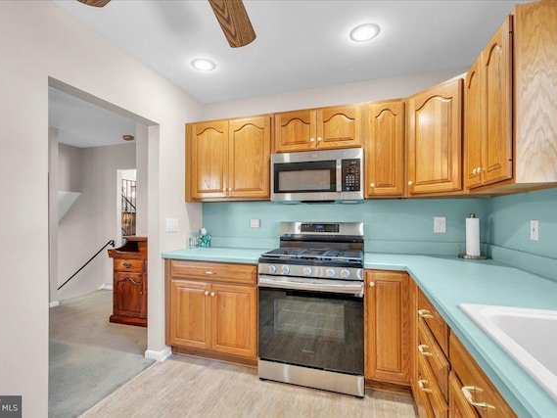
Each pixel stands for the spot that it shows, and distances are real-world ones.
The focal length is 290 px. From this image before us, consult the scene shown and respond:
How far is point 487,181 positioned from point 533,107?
41 cm

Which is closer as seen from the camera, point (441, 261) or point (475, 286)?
point (475, 286)

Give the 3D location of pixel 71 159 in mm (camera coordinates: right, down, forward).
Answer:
(-3503, -847, 4691)

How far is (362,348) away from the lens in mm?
2024

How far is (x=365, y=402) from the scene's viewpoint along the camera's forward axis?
195 centimetres

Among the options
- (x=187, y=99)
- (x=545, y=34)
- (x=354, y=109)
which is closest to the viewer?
(x=545, y=34)

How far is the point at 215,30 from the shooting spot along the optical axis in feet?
6.13

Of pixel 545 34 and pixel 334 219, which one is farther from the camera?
pixel 334 219

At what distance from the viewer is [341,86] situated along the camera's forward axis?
2.70 m

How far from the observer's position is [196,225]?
2.99 metres

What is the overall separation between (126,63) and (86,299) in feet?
12.0

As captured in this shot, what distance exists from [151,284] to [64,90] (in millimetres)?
1613

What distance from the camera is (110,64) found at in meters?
1.96

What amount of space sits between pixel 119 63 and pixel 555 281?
2978mm

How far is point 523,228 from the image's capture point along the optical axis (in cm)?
179

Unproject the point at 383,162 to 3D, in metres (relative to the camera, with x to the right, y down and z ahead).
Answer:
(0.83, -0.38, 2.31)

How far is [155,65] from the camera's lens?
229 centimetres

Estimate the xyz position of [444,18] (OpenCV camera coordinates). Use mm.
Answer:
(1020, -1176, 1800)

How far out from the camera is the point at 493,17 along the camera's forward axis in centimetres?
180

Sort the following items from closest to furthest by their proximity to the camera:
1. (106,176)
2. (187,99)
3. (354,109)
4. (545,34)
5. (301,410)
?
(545,34)
(301,410)
(354,109)
(187,99)
(106,176)

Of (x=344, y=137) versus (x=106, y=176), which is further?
(x=106, y=176)

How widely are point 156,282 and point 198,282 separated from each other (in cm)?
40

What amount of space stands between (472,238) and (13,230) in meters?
2.90
